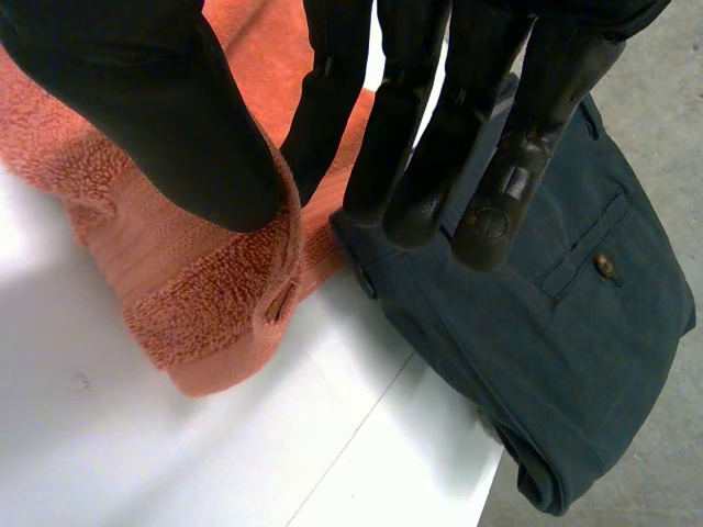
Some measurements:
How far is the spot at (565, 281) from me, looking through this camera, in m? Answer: 0.261 metres
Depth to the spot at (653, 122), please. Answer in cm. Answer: 56.8 centimetres
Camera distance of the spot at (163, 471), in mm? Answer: 192 millimetres
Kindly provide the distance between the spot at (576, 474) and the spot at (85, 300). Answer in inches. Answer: 10.1 inches
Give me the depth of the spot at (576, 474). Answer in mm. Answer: 223 millimetres
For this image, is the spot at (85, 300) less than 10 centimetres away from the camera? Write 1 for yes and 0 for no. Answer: 0
